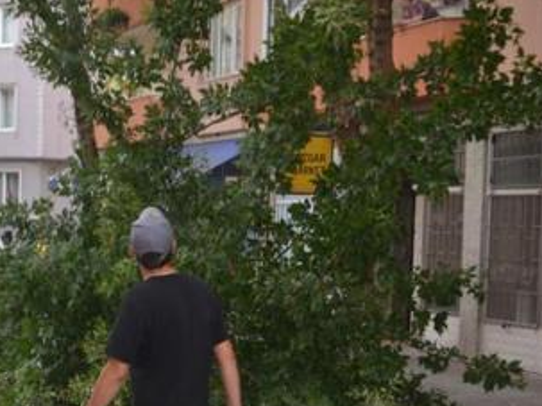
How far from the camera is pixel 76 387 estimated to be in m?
7.83

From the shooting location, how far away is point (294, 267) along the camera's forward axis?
7588 mm

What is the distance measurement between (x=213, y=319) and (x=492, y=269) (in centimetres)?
1116

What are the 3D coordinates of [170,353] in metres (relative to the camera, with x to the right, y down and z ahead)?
(-0.39, 0.59, 4.50)

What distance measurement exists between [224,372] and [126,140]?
3923 millimetres

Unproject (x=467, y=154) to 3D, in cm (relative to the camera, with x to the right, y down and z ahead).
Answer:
(260, -63, 1582)

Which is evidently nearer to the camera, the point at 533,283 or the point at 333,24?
the point at 333,24

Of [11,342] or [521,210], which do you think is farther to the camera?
[521,210]

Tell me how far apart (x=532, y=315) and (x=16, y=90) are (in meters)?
29.9

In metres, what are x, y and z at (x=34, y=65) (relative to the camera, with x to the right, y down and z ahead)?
(-1.84, -1.08, 8.93)

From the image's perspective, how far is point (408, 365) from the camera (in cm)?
783

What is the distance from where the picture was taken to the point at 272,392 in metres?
7.34

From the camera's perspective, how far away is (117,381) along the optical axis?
451 centimetres

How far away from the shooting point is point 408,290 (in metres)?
7.74

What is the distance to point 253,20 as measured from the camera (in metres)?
21.1

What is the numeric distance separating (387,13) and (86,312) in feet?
12.5

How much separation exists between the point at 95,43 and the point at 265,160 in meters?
1.81

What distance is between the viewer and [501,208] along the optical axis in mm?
15352

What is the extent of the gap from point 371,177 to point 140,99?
8.62 ft

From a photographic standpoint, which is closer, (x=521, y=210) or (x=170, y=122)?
(x=170, y=122)

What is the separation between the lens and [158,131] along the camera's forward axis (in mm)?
8268
